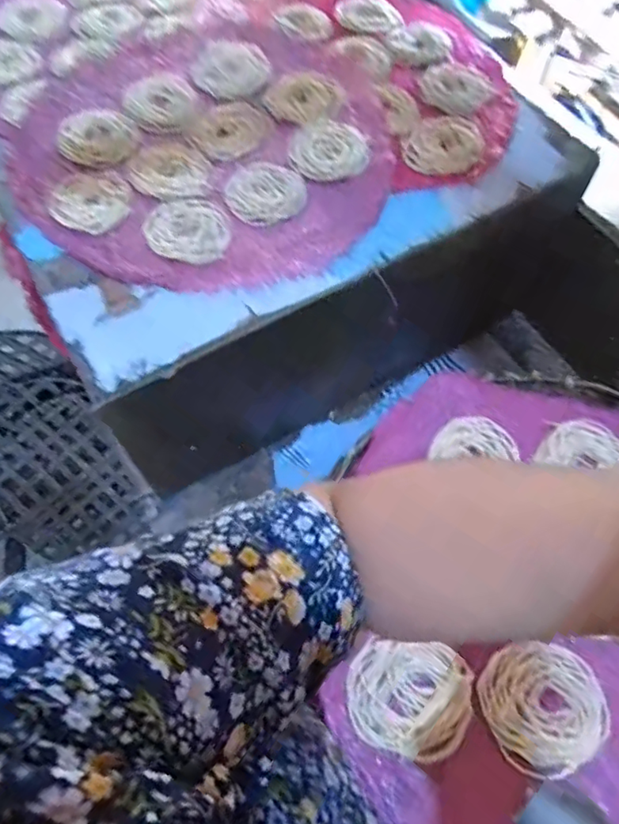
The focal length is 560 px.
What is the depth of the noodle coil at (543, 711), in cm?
35.4
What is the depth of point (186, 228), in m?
0.489
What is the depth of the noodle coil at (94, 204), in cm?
50.4
